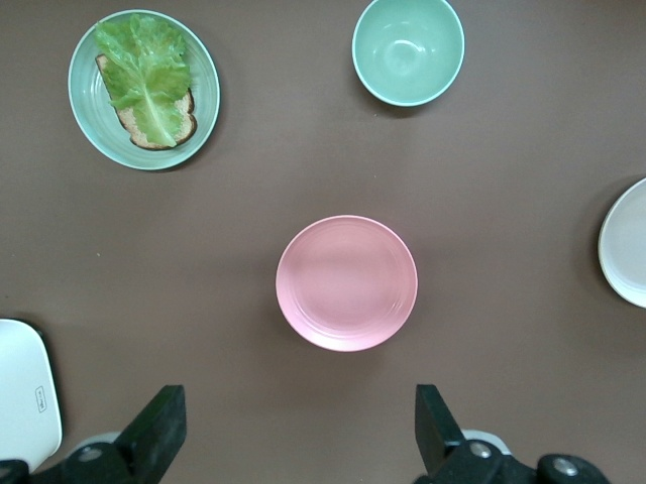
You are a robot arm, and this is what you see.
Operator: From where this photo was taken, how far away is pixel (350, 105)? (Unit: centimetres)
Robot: 52.9
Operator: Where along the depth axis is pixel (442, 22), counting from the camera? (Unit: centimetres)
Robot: 48.6
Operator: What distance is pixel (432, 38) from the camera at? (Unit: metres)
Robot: 0.498
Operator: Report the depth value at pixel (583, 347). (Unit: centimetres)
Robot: 58.0
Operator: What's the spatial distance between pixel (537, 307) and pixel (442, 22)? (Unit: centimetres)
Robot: 41.3
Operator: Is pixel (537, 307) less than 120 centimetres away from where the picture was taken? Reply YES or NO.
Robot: YES.
